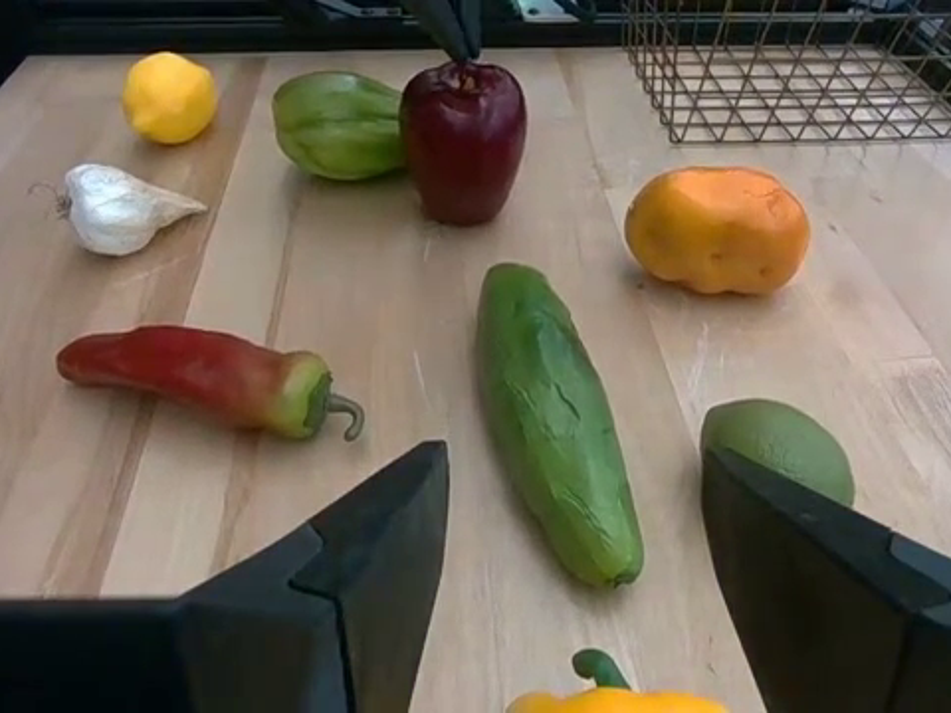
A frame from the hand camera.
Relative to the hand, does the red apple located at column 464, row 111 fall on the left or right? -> left
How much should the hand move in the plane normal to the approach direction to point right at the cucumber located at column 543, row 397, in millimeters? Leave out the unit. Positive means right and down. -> [-4, 44]
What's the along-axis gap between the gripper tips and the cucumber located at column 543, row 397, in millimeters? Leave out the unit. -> 131
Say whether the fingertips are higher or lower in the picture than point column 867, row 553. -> Higher.
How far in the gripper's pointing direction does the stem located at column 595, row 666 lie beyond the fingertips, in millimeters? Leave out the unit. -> 45
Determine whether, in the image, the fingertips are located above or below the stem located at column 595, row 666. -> Above.
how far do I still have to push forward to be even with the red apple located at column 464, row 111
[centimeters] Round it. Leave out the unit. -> 25
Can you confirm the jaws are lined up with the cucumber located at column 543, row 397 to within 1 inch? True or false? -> False.
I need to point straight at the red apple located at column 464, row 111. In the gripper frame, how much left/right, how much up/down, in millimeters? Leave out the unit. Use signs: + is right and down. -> [-42, -59]
